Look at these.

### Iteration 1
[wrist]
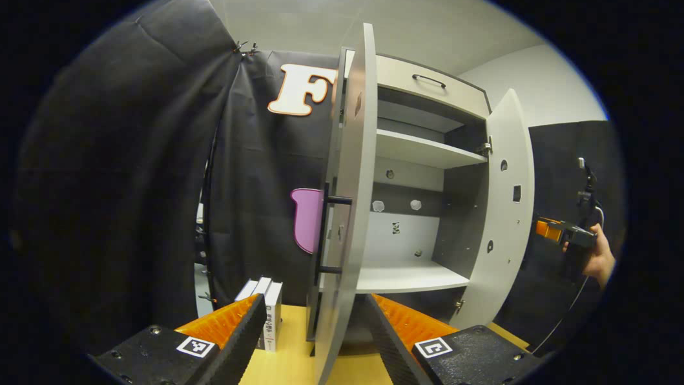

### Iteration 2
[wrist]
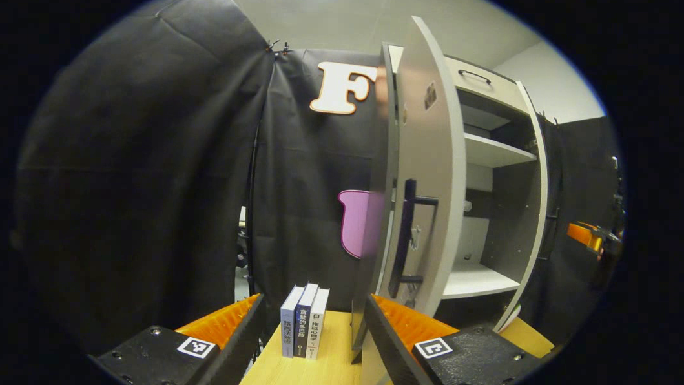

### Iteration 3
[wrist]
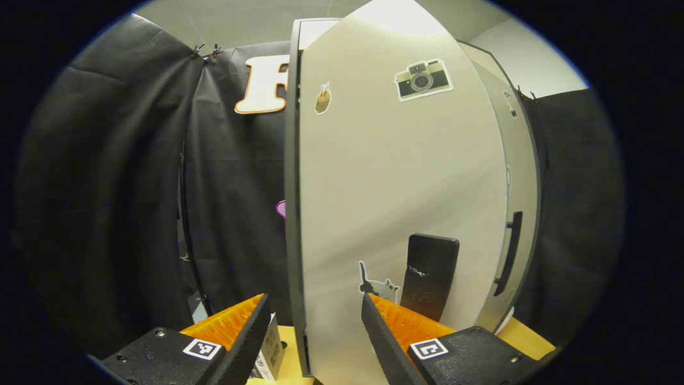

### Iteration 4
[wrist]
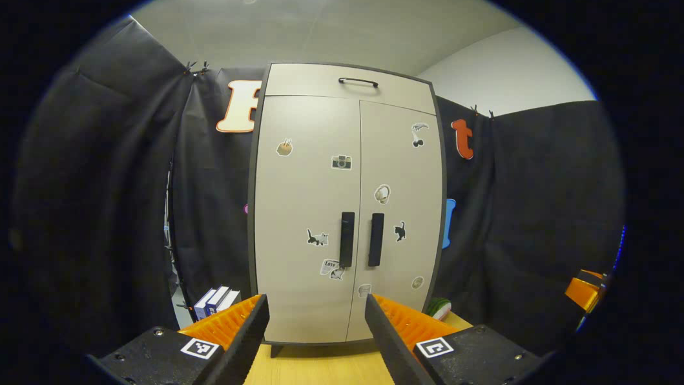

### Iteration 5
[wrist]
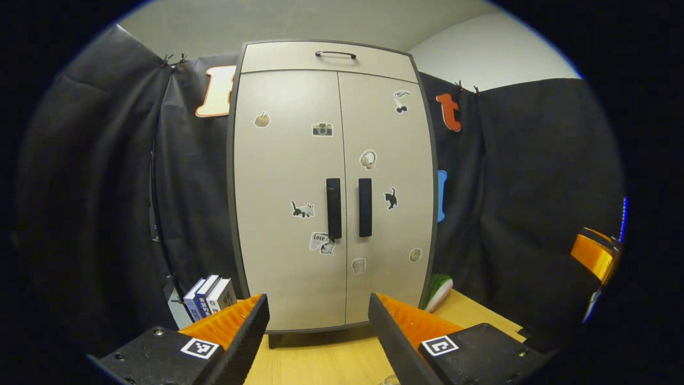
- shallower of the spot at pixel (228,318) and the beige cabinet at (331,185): The spot at pixel (228,318).
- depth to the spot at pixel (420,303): 521 mm.
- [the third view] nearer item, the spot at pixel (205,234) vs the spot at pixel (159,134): The spot at pixel (159,134).
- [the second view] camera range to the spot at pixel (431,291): 170 mm.
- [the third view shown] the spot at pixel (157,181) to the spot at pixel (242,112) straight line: 383 mm.
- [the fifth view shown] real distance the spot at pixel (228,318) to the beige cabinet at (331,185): 361 mm.
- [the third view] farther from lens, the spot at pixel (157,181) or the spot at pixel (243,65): The spot at pixel (243,65).
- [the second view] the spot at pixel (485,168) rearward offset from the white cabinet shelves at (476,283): 210 mm.
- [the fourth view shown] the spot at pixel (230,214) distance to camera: 761 mm.
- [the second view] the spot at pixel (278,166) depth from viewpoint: 746 mm.
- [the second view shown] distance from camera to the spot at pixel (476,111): 547 mm.
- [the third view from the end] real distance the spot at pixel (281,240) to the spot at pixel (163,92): 719 mm.
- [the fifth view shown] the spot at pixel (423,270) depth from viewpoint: 511 mm.
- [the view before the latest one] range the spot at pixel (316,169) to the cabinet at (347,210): 130 mm.
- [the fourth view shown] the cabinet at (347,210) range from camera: 476 mm.
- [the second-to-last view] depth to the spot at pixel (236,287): 750 mm.
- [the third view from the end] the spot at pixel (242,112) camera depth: 589 mm.
